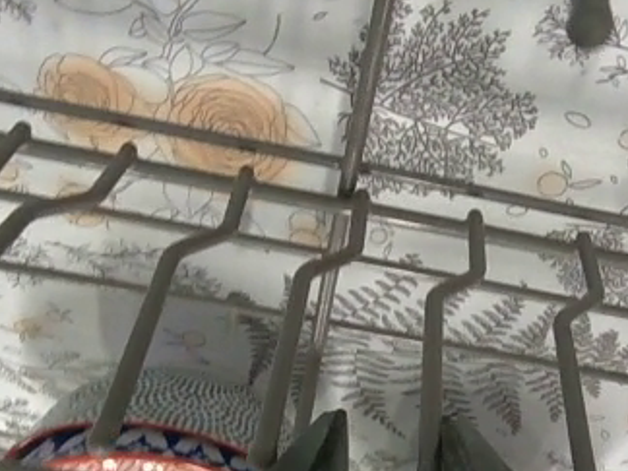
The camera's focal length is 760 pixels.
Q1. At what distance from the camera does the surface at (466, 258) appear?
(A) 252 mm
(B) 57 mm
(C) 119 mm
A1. A

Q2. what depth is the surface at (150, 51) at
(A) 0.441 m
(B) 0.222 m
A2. B

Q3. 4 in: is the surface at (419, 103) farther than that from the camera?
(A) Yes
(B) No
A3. A

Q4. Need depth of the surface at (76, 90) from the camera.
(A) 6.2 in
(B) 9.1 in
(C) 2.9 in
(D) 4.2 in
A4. B

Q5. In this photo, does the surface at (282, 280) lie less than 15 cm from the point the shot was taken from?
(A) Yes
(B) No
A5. B

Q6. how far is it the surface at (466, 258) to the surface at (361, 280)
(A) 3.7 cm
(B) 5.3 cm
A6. A

